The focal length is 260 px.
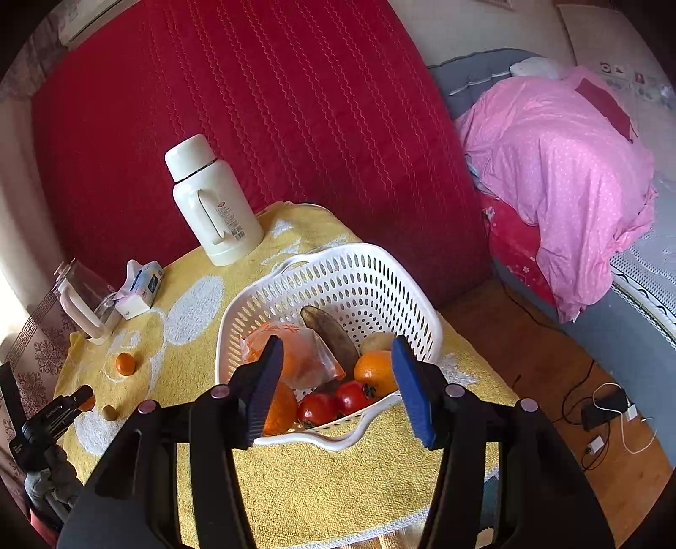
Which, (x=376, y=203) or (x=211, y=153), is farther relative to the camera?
(x=376, y=203)

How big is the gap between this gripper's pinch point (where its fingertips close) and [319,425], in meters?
0.061

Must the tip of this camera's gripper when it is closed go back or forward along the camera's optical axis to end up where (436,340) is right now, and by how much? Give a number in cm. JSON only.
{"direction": "forward", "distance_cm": 2.1}

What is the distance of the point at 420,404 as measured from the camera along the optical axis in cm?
7.7

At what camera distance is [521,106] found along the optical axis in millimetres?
729

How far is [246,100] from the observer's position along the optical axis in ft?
2.345

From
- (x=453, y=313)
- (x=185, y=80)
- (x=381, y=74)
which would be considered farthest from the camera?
(x=453, y=313)

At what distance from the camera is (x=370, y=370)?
0.596 feet

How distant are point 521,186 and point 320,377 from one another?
1003 millimetres

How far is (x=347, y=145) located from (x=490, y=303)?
900 millimetres

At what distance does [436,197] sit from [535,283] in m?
0.541

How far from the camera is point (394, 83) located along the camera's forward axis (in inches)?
30.67

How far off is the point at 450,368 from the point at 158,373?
0.377 m

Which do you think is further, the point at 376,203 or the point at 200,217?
the point at 376,203

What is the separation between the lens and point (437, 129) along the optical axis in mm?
859

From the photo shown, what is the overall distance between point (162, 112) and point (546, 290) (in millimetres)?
1582

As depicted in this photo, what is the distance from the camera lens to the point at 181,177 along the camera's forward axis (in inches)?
14.67

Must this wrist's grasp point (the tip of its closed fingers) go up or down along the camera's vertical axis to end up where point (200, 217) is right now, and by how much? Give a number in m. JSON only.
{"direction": "up", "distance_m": 0.140}

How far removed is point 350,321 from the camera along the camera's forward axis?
27.2cm

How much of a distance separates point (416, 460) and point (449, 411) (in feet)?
0.400

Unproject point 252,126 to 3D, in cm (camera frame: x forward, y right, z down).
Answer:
(75.1, -28.3, -51.8)

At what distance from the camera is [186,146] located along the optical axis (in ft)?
1.154

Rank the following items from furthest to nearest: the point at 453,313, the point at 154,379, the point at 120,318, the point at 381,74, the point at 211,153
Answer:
the point at 453,313, the point at 381,74, the point at 120,318, the point at 211,153, the point at 154,379

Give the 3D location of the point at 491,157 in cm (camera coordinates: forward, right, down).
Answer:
(88.6, 67.5, -51.5)

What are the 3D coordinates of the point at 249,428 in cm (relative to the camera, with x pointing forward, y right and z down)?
(7.0, -2.7, 4.9)

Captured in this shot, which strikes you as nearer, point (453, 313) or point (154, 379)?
point (154, 379)

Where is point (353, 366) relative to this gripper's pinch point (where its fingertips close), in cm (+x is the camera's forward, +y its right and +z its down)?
(7.3, 1.4, 3.6)
